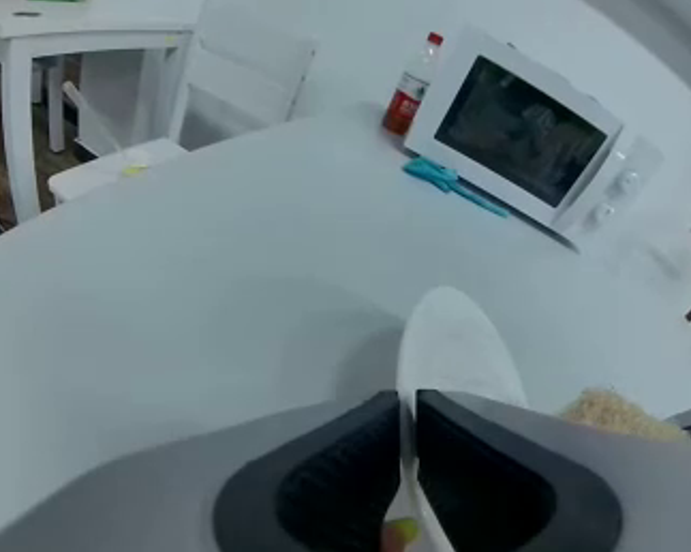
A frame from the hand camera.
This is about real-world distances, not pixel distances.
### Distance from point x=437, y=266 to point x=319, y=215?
~13 centimeters

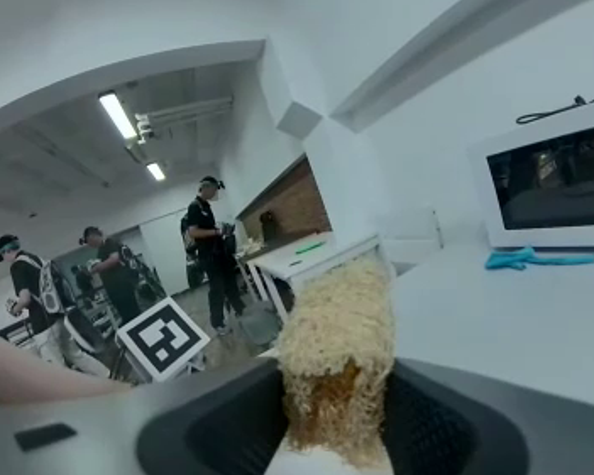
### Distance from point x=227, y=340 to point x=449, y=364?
~279 centimeters

